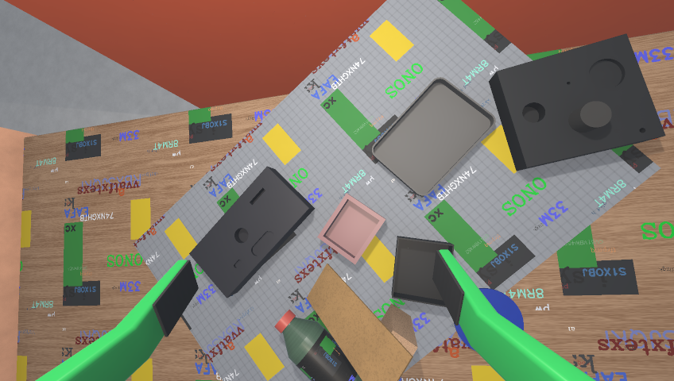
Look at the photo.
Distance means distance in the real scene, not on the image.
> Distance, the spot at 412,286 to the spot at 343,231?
12.5cm
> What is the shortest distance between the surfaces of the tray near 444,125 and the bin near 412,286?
6.1cm
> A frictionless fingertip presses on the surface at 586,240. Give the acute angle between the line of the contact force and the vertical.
0°
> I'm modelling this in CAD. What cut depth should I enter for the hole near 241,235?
1.2cm
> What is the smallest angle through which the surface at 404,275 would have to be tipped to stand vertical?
90°
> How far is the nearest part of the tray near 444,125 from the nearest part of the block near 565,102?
1.2cm
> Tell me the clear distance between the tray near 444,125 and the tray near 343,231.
5.7cm
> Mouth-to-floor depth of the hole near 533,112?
1.5cm
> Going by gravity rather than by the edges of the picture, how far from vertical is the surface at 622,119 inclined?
90°
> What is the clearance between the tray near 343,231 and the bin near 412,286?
2.7cm
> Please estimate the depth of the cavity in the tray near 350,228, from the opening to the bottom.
1.6cm
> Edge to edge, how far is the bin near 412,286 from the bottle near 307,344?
9.7cm
